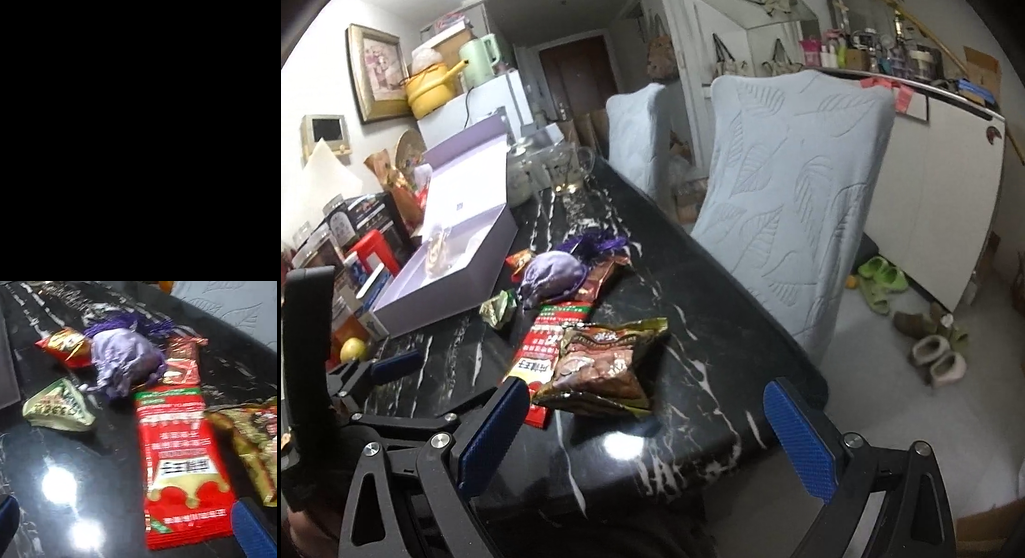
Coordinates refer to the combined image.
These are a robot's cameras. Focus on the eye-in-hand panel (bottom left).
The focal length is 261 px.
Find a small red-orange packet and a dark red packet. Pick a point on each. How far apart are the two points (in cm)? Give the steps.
Small red-orange packet: at (67, 345), depth ≈ 23.5 cm
Dark red packet: at (181, 362), depth ≈ 23.5 cm
Offset across the image ≈ 10.9 cm
Depth offset = 23.5 − 23.5 = 0.0 cm
Total distance = √(offset across the image² + depth offset²) = √(10.9² + 0.0²) = 10.9 cm
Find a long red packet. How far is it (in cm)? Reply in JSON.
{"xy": [179, 462], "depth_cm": 16.5}
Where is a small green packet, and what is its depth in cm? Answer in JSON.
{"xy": [60, 408], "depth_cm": 18.9}
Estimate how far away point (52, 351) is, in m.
0.241
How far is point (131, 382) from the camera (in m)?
0.208
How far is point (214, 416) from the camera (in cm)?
17.9
